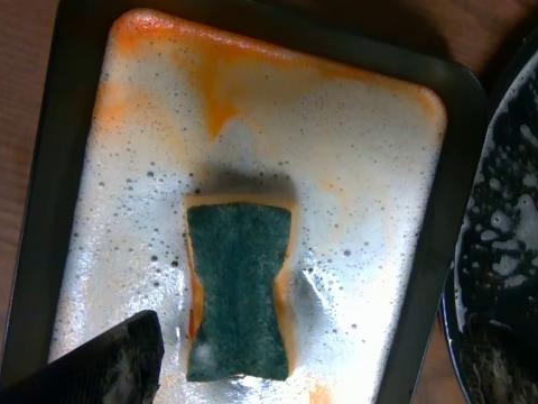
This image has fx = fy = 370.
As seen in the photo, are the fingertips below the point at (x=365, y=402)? no
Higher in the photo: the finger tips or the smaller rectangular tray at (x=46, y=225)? the smaller rectangular tray at (x=46, y=225)
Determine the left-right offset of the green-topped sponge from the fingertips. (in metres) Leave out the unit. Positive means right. -0.034
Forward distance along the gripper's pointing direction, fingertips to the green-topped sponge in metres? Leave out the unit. 0.064
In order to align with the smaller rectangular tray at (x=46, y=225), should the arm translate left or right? left
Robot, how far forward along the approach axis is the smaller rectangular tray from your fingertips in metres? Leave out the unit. 0.080
